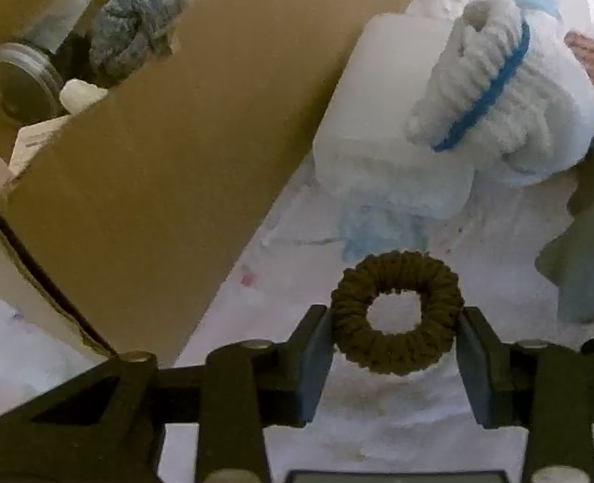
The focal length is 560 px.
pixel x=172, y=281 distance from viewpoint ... 6.9 inches
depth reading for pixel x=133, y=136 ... 5.2 inches
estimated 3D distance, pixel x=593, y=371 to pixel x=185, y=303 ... 5.3 inches
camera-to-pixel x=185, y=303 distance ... 7.4 inches
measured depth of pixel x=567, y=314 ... 5.9 inches
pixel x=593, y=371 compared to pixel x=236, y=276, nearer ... Pixel x=593, y=371
